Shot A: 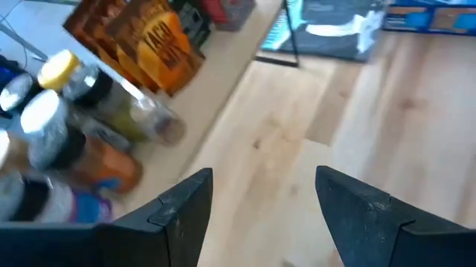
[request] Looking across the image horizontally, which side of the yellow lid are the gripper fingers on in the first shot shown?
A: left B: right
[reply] B
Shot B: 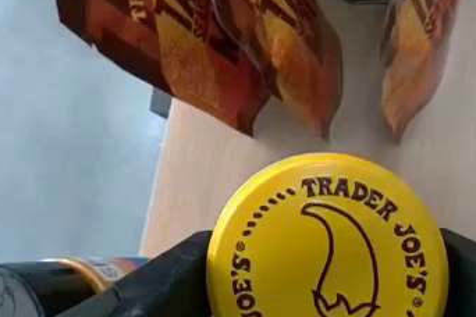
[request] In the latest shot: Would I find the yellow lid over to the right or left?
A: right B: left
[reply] A
